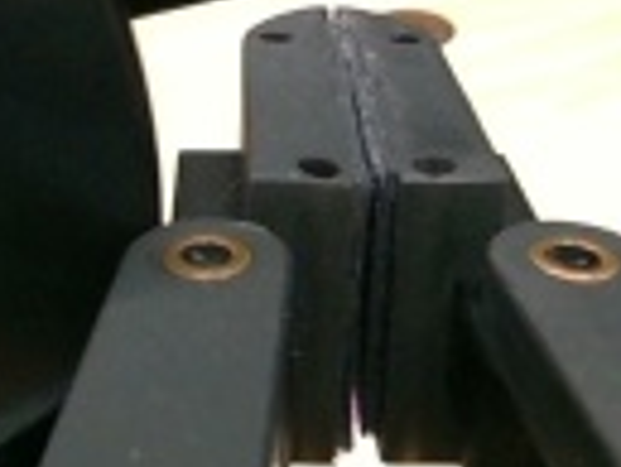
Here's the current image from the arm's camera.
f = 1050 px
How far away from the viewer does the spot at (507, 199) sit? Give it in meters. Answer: Roughly 0.085 m from the viewpoint.
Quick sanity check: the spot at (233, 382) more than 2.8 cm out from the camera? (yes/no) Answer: yes
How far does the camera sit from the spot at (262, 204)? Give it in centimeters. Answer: Around 8.4 cm.
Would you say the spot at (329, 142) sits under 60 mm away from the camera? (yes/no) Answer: no
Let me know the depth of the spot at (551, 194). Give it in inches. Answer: About 17.5 in.
